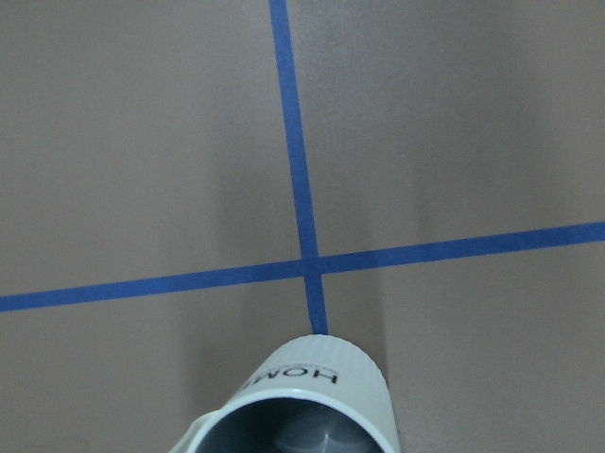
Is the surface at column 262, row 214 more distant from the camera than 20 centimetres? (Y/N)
Y.

